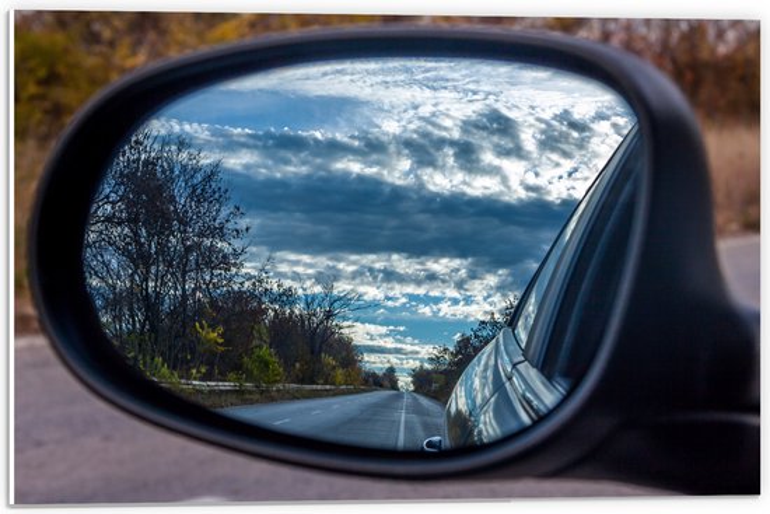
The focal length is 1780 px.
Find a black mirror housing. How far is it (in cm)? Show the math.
Pixel: (646, 331)
Edge pixels: (41, 191), (758, 348)
Size in the image = √((758 - 41)² + (348 - 191)²) = 734 px
Real size ≈ 20.4 cm
Depth = focal length × real size / size in the image = 1780 × 20.4 / 734 = 49.5 cm
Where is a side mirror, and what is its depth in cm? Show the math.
Pixel: (399, 247)
Edge pixels: (41, 202), (741, 314)
Size in the image = √((741 - 41)² + (314 - 202)²) = 709 px
Real size ≈ 22.4 cm
Depth = focal length × real size / size in the image = 1780 × 22.4 / 709 = 56.2 cm
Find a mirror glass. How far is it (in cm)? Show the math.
Pixel: (345, 238)
Edge pixels: (101, 314), (630, 129)
Size in the image = √((630 - 101)² + (314 - 129)²) = 560 px
Real size ≈ 17.9 cm
Depth = focal length × real size / size in the image = 1780 × 17.9 / 560 = 56.9 cm
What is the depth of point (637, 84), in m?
0.520
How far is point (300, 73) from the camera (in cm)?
60.0
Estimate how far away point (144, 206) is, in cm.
57.9
